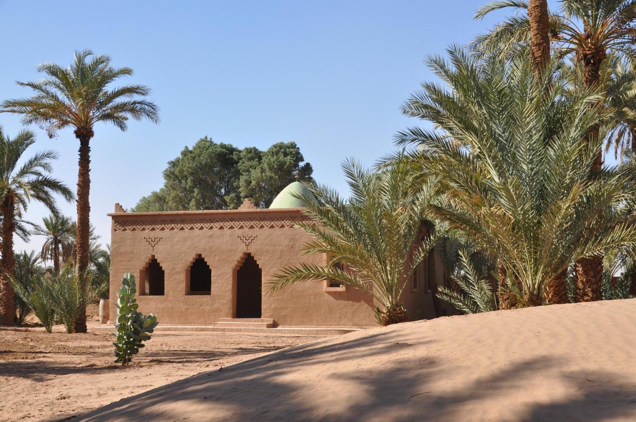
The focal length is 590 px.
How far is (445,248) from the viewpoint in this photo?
2003 centimetres

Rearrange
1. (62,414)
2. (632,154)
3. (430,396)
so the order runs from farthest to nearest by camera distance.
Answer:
(632,154), (62,414), (430,396)

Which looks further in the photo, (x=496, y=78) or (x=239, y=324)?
(x=239, y=324)

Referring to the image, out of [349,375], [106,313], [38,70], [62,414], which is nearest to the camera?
[349,375]

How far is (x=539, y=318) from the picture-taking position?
7012mm

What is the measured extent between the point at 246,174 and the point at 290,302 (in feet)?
74.1

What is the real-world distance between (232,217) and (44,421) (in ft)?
42.7

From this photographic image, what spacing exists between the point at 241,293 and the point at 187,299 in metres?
3.72

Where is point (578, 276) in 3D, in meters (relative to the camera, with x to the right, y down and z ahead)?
(5.36, 1.34, 12.11)

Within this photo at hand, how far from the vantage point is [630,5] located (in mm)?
12766

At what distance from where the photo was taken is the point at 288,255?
18062mm

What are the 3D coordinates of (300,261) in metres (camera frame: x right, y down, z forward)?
(-0.52, 1.53, 17.77)

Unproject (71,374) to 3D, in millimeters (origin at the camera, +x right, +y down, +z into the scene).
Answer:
(-3697, 2454, 8812)

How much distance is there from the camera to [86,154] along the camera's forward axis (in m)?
17.6

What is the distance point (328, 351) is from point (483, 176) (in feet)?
16.9

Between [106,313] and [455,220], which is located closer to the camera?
[455,220]

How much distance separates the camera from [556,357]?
496 centimetres

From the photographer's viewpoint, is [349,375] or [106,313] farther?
[106,313]

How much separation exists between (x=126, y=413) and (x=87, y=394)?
2528mm

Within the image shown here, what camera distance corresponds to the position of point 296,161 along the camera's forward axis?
4019 cm

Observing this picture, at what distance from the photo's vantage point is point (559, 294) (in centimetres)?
1041

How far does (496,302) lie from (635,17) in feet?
24.7

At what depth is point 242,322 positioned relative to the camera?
1812cm
